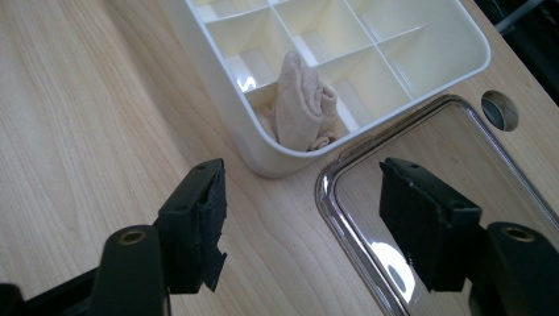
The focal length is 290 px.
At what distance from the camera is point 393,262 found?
0.222 m

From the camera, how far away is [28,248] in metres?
0.170

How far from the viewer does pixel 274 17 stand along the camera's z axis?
0.691 feet

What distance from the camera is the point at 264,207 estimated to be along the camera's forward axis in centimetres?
21.3

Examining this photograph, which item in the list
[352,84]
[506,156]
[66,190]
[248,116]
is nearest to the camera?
[248,116]

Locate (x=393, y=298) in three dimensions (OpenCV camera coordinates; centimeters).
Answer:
(8.6, 10.5, 21.3)

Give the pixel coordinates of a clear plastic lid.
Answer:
(447, 132)

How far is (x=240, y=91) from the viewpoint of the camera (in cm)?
15.0

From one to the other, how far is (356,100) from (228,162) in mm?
126

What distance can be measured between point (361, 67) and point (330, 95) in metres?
0.071

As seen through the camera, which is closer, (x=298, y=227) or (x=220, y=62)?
(x=220, y=62)

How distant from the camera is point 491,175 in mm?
275

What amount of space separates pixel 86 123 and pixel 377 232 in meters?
0.231

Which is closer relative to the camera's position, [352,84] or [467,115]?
[352,84]

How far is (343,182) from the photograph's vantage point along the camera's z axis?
233mm

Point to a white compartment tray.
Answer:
[212,79]

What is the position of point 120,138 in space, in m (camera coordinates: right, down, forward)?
(-0.112, -0.013, 0.203)

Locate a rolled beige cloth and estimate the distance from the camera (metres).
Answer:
(299, 104), 0.172 metres

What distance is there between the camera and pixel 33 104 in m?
0.195

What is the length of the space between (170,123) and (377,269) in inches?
7.55
